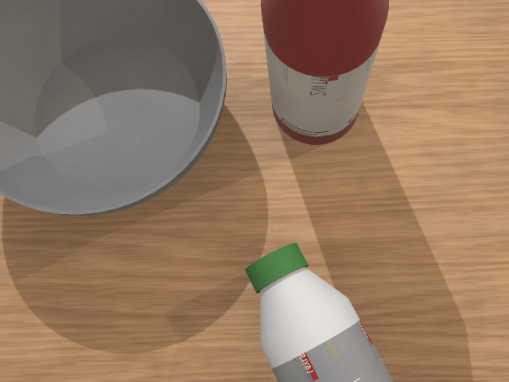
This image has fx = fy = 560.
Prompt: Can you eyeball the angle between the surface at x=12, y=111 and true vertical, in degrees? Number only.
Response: 30

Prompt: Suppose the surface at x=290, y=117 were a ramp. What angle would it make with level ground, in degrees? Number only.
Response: 90

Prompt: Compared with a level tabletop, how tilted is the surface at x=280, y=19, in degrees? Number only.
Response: 67

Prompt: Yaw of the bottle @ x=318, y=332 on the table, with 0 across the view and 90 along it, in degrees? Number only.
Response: 63

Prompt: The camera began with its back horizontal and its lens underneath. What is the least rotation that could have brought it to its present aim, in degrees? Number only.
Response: 14

